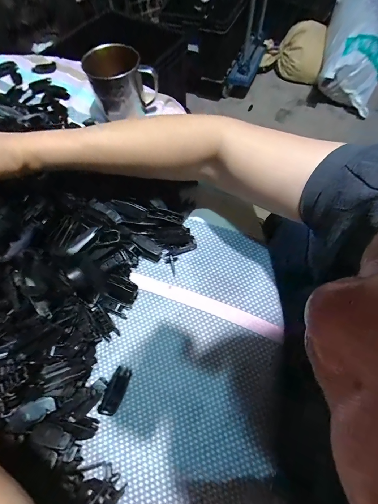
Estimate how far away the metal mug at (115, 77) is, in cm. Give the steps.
Edges: (106, 43), (142, 116)
Physical size ≈ 14.0 cm
Size in pixels = √((142 − 106)² + (116 − 43)²) = 81 px
Focal length ≈ 240 px
Distance from the camera = focal length × physical size / size in pixels = 240 × 14.0 / 81 = 41.5 cm
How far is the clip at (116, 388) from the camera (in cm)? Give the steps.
Edges: (124, 366), (106, 415)
Physical size ≈ 5.9 cm
Size in pixels = √((124 − 106)² + (415 − 366)²) = 52 px
Distance from the camera = focal length × physical size / size in pixels = 240 × 5.9 / 52 = 27.2 cm
